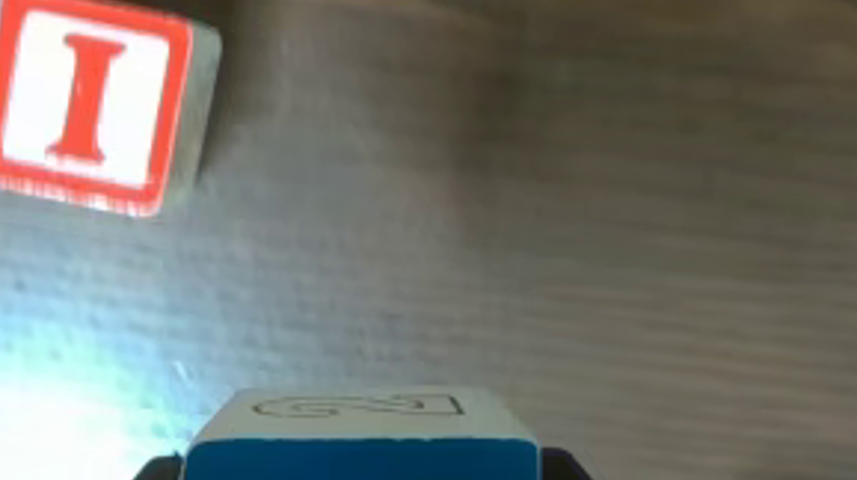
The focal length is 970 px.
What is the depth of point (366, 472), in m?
0.079
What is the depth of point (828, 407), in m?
0.178
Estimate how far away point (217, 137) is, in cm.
17.5
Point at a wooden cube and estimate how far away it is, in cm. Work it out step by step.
Position in the image: (99, 75)
Endpoints: (74, 203), (114, 3)
Span in the image = √((114 − 74)² + (203 − 3)²) = 204 px
Physical span ≈ 3.1 cm
Depth = focal length × physical span ÷ span in the image = 970 × 3.1 ÷ 204 = 14.7 cm
